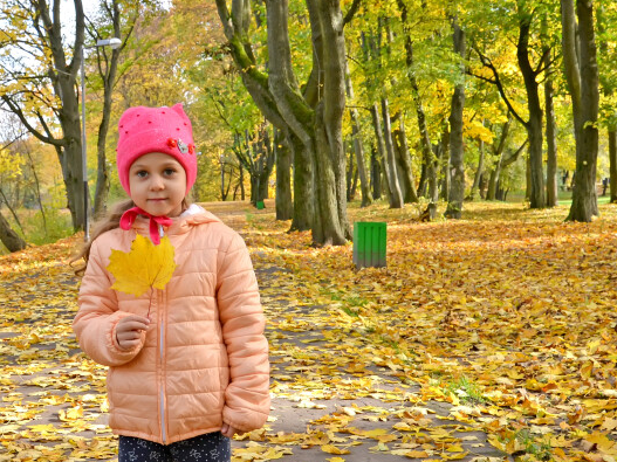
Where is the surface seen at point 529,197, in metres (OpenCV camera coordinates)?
(7.14, -1.05, 30.98)

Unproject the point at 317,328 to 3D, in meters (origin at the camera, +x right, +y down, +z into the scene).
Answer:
(0.09, 1.07, 9.94)

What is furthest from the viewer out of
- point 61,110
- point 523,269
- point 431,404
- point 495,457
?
point 61,110

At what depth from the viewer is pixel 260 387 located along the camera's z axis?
3037 millimetres

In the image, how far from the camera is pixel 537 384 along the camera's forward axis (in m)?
6.90

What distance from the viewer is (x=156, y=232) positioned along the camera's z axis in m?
3.12

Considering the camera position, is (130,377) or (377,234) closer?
(130,377)

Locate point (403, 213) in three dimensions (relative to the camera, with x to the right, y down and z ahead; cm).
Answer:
(303, -54, 3042)

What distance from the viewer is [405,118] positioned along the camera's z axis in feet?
134

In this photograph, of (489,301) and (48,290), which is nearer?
(489,301)

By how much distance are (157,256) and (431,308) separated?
26.7 ft

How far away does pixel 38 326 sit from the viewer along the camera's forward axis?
10.7m

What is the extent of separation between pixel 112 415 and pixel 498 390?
178 inches

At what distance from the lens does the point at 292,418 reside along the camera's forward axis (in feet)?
20.8

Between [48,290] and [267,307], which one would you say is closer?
[267,307]

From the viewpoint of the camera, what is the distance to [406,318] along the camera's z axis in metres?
10.3

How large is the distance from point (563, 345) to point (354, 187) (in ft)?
142

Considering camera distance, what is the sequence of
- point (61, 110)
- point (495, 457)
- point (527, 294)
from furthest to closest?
point (61, 110) > point (527, 294) > point (495, 457)

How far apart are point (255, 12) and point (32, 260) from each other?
13926 millimetres

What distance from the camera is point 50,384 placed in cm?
757

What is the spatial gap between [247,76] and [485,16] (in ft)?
28.2

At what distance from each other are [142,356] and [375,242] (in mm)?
11704

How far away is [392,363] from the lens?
7.96 meters
